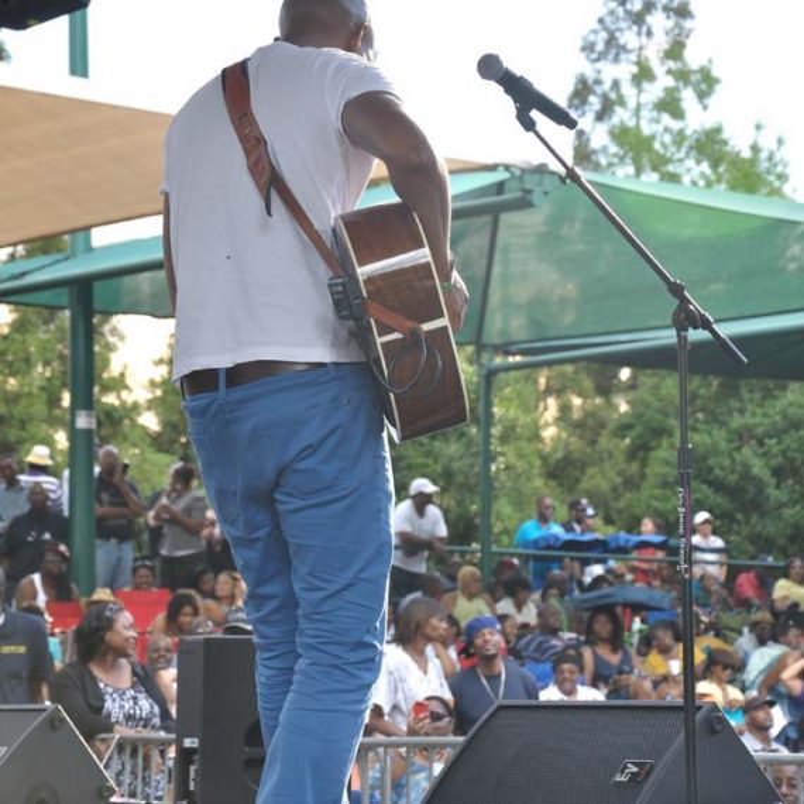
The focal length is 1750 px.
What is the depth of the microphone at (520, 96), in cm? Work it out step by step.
Edges: (481, 56), (573, 130)
Actual size across the view ≈ 26.3 cm
Size in the image = √((573 − 481)² + (130 − 56)²) = 118 px
Distance from the camera = focal length × actual size ÷ size in the image = 1750 × 26.3 ÷ 118 = 390.0 cm
